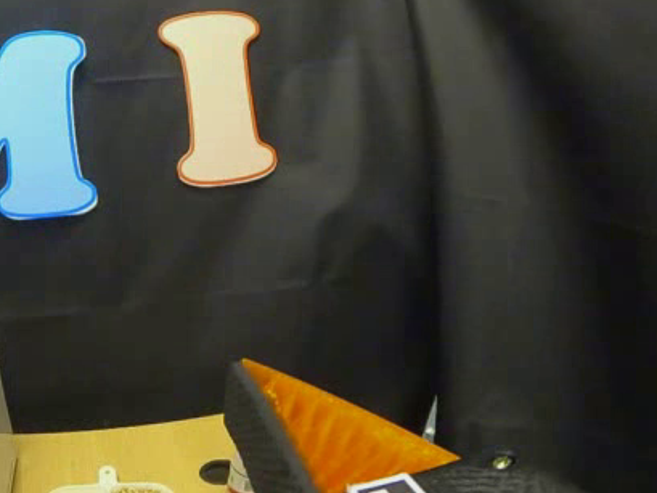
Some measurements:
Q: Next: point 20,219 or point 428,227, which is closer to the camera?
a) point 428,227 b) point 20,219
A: b
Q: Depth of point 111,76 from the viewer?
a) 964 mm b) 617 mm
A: b
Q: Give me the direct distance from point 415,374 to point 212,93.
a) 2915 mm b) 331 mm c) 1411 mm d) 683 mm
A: d
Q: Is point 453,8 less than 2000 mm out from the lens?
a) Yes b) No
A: a
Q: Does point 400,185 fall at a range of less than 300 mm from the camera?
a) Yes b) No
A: b
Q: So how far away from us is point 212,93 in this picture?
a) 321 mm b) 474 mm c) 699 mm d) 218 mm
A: c
